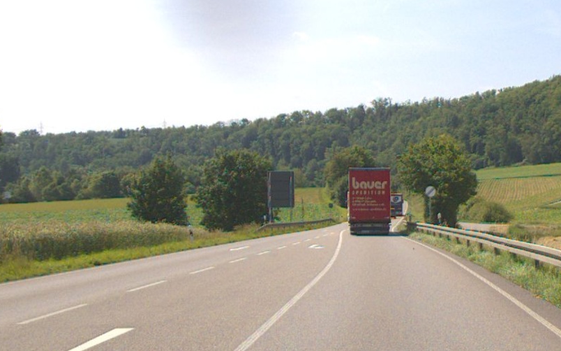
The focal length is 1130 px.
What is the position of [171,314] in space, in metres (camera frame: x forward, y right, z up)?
(16.72, -1.57, -1.93)

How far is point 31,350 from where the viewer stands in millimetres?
12886

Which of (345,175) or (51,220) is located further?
(345,175)

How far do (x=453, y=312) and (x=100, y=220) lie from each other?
28.4 metres

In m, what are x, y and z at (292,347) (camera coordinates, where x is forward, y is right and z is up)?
(12.66, 0.13, -1.83)

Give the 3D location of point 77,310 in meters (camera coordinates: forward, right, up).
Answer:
(18.08, -3.14, -2.01)

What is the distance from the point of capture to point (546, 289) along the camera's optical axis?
65.5ft

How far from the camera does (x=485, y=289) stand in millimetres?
21839

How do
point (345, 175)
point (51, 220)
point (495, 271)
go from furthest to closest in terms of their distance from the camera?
point (345, 175) > point (51, 220) > point (495, 271)

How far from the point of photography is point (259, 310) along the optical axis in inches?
677

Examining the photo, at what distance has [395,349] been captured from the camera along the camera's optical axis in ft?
40.7

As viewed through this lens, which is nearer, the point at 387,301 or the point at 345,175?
the point at 387,301

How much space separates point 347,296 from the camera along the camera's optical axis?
19.5m

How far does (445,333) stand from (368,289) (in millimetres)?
7436

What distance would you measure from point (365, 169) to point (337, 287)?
4557 cm

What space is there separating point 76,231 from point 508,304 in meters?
24.6

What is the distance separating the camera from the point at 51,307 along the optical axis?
18.7m

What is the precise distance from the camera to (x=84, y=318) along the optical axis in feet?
54.3

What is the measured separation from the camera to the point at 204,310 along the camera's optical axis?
681 inches

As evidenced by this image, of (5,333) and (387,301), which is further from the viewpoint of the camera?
(387,301)

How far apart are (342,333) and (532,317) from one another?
3.52 m

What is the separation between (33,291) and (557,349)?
13.5 m

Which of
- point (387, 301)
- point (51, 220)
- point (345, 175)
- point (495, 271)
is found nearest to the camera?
point (387, 301)
